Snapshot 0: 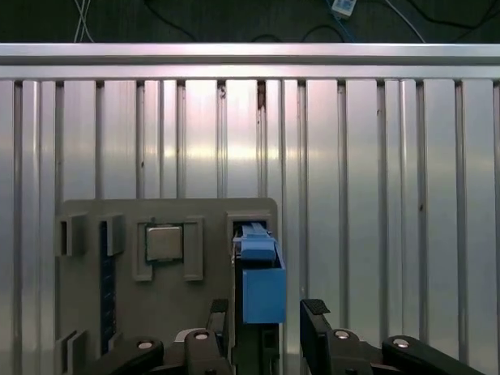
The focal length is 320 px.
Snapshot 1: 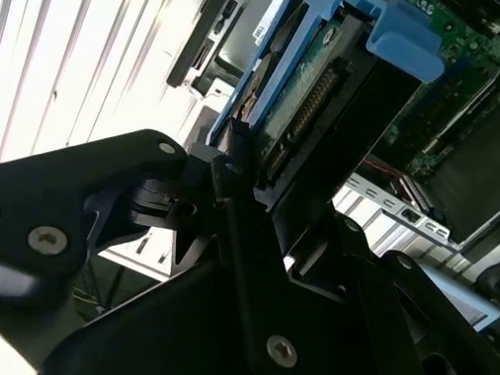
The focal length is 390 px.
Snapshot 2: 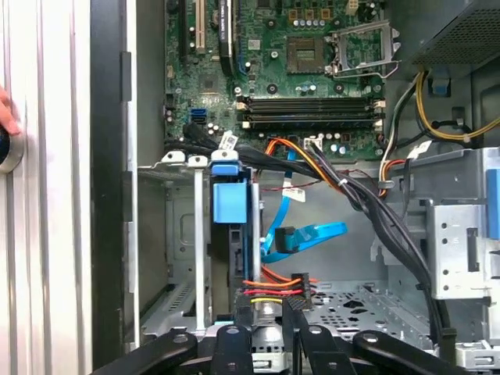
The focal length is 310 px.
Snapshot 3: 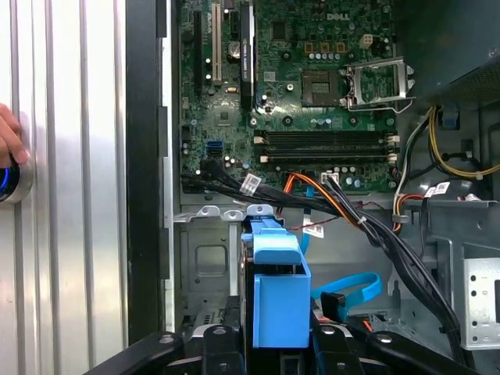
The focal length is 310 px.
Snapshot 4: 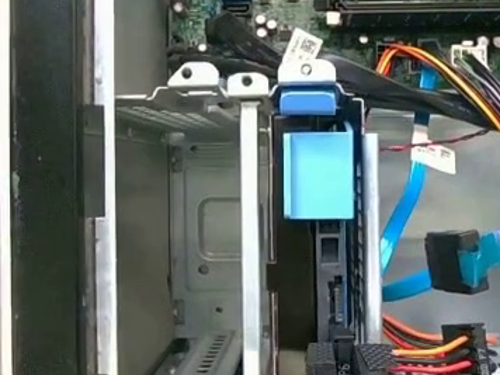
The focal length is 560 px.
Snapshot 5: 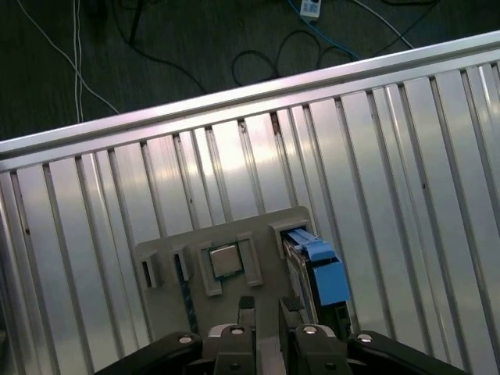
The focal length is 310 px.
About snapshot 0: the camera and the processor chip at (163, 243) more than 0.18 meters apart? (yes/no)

yes

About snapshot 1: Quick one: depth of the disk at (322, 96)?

0.111 meters

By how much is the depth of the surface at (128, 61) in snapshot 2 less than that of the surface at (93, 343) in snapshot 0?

0.101 meters

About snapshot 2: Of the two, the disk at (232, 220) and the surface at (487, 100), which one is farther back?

the surface at (487, 100)

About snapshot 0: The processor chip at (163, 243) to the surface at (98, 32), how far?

1.155 meters

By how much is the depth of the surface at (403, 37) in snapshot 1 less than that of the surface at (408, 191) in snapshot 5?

0.277 meters

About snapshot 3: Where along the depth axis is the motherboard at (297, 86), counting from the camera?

0.351 meters

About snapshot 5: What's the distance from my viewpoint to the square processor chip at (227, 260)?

0.351 meters

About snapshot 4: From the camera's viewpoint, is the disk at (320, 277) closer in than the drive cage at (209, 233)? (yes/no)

yes

